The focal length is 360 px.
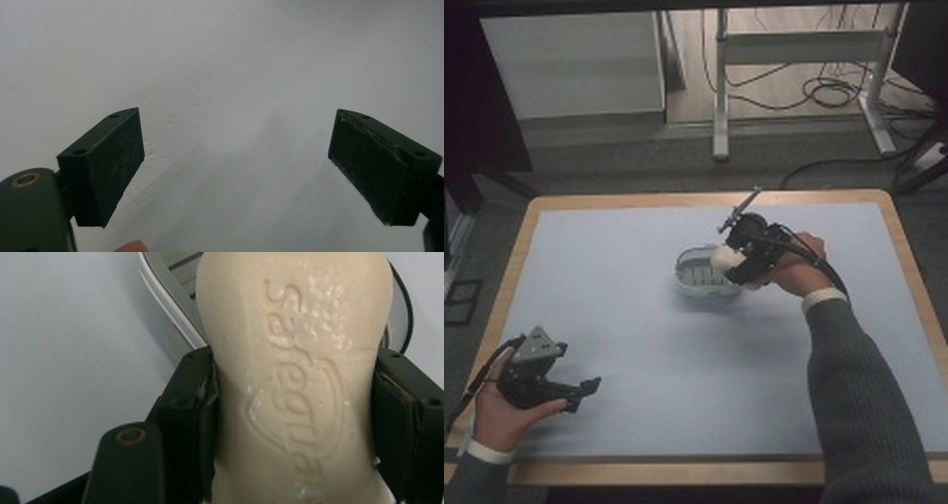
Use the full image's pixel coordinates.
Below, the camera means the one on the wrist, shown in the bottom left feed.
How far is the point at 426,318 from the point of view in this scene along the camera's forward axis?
198 mm

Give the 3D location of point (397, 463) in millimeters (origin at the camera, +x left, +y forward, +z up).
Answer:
(-37, 74, -18)

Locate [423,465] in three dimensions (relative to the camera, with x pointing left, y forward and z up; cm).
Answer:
(-4.1, 6.9, -1.8)

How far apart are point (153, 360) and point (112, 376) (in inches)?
0.88

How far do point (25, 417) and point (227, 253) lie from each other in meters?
0.155

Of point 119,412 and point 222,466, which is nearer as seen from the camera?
point 222,466

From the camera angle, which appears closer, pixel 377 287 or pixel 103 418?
pixel 377 287

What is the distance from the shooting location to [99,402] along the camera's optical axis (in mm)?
191

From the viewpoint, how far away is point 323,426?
0.077m

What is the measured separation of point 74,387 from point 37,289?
5.7 centimetres

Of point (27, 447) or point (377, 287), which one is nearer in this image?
point (377, 287)

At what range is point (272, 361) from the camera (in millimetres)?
78

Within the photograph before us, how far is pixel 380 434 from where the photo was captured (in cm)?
8.1

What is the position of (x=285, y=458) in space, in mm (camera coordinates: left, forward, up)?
(-14, 78, -18)

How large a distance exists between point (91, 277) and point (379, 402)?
0.557ft

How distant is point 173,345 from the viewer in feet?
0.639

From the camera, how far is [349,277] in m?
0.076

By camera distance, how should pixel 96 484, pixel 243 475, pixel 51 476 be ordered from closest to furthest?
pixel 96 484, pixel 243 475, pixel 51 476

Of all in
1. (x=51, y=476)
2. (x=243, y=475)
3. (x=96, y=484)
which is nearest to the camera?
(x=96, y=484)

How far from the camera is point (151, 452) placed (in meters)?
0.066

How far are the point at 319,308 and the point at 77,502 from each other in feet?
0.199

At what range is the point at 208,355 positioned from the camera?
0.316 feet

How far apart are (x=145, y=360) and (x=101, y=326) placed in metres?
0.029
